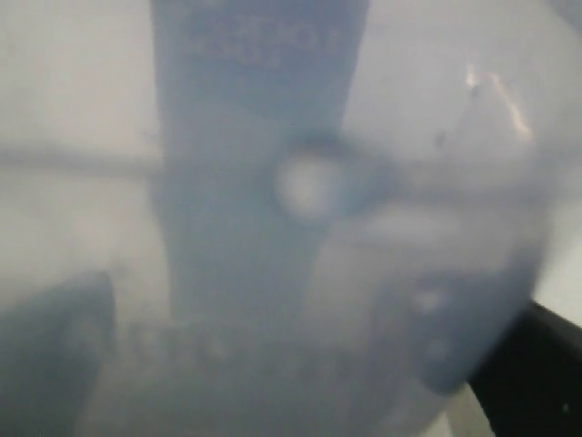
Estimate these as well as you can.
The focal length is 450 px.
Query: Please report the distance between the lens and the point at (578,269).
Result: 6.9 inches.
